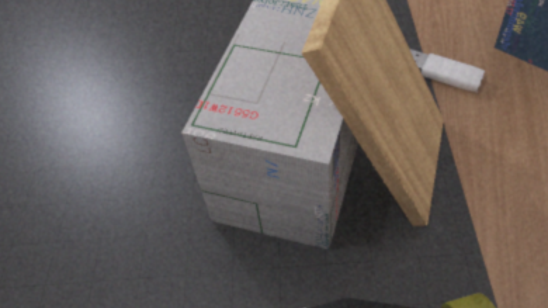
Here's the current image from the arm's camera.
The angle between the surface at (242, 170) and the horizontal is 90°.
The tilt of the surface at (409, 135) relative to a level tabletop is 63°.
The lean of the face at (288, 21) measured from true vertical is 90°.
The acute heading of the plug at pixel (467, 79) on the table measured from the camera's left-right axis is 29°.
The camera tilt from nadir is 36°.
